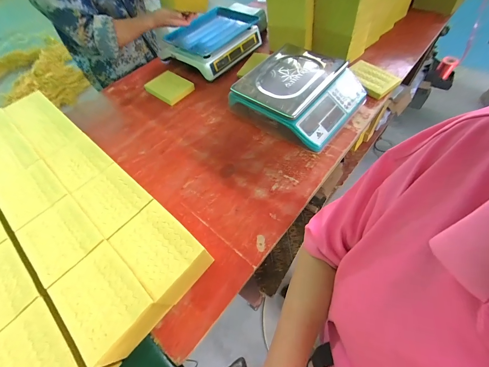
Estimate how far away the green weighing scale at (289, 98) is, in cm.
68.5
